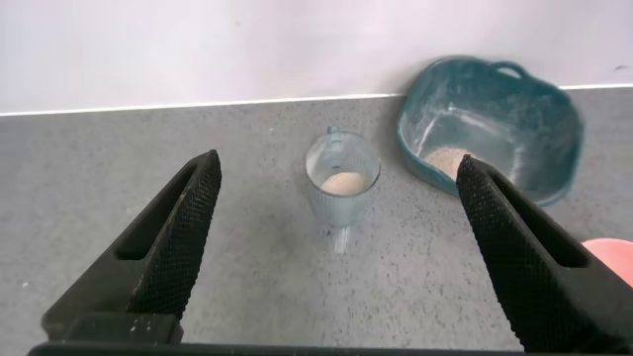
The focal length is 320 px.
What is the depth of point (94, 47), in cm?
45.4
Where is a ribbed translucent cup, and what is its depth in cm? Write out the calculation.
Position in the image: (339, 208)
Opposite edges: (323, 221), (353, 133)
Apparent size = √((353 - 323)² + (221 - 133)²) = 93 px
True size ≈ 12.1 cm
Depth = focal length · true size / apparent size = 320 · 12.1 / 93 = 41.6 cm
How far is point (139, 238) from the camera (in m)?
0.08
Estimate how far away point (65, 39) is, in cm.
44.1
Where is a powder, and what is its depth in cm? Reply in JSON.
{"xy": [445, 157], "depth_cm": 47.0}
